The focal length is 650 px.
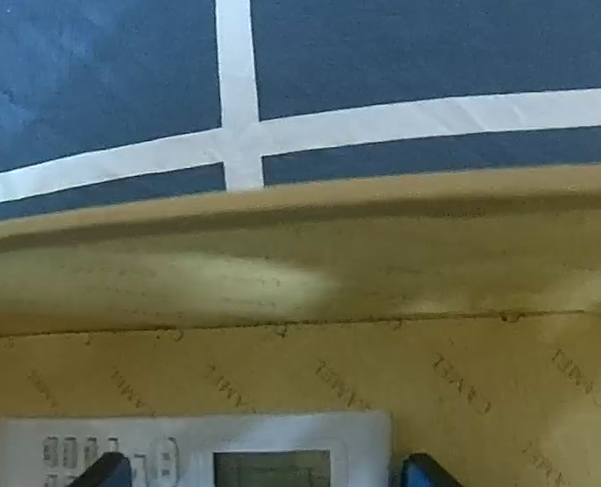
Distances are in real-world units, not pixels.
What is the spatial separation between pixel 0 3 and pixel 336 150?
165 mm

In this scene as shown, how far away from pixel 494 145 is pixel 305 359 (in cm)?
8.0

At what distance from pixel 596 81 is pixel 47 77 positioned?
188 millimetres

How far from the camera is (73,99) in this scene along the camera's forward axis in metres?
0.22

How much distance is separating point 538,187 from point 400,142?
0.408 feet

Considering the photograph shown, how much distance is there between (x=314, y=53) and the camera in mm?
199

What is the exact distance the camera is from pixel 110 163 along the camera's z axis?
211 millimetres

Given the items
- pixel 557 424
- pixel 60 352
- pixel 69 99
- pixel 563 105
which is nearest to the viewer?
pixel 557 424

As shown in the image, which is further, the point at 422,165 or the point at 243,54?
the point at 243,54

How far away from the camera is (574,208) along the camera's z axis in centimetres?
7.0

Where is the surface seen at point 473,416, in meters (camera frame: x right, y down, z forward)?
(0.045, 0.044, 0.160)

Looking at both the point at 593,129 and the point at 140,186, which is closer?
the point at 593,129

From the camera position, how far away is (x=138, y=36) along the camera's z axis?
21.9 centimetres

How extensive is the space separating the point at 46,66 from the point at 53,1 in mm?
30

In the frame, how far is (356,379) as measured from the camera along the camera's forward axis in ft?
0.56

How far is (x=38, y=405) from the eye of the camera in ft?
0.64

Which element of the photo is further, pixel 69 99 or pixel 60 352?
pixel 69 99

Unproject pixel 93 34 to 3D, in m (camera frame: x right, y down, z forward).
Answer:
(-0.075, -0.079, 0.225)

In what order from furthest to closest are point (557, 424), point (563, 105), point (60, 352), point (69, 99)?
point (69, 99) > point (60, 352) > point (563, 105) > point (557, 424)

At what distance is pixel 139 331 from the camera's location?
19.0cm

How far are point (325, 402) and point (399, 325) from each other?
1.13 inches

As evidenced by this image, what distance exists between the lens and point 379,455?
14.6 centimetres

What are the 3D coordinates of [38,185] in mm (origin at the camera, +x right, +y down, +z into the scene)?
(-92, -22, 218)
